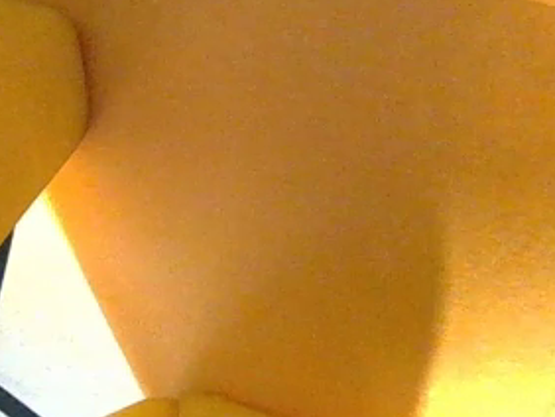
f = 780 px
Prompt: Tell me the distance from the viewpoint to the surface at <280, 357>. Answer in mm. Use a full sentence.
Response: The z-distance from the camera to the surface at <280, 357> is 87 mm.

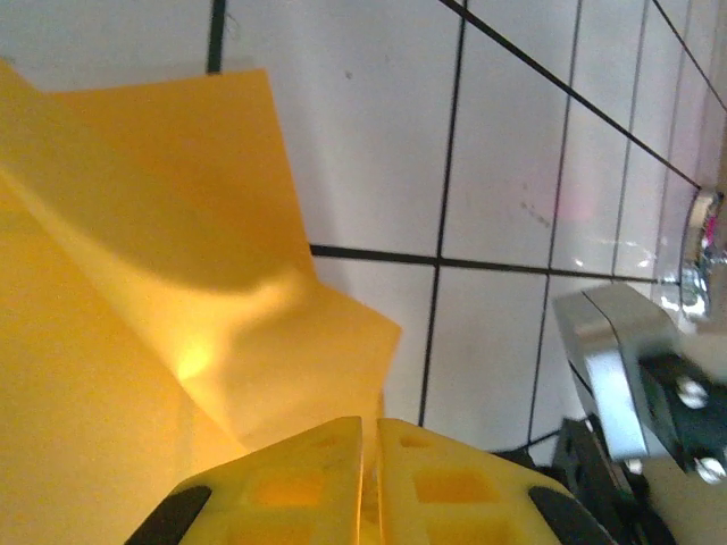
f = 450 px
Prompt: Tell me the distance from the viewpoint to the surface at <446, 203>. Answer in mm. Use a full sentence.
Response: The z-distance from the camera to the surface at <446, 203> is 184 mm.

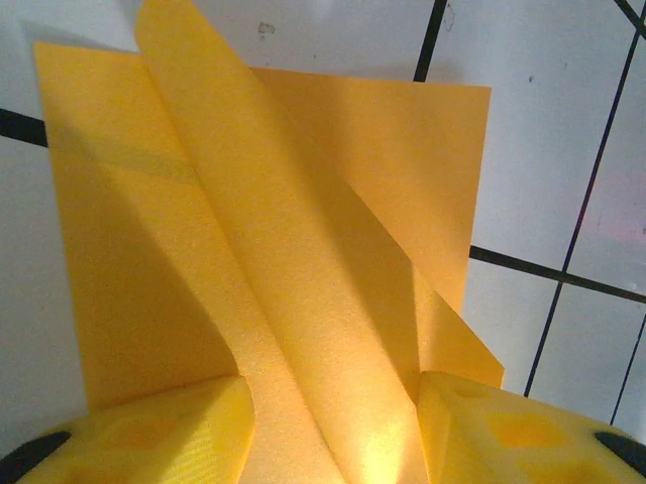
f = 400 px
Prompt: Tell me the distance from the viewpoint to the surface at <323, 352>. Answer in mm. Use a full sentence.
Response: The z-distance from the camera to the surface at <323, 352> is 91 mm.

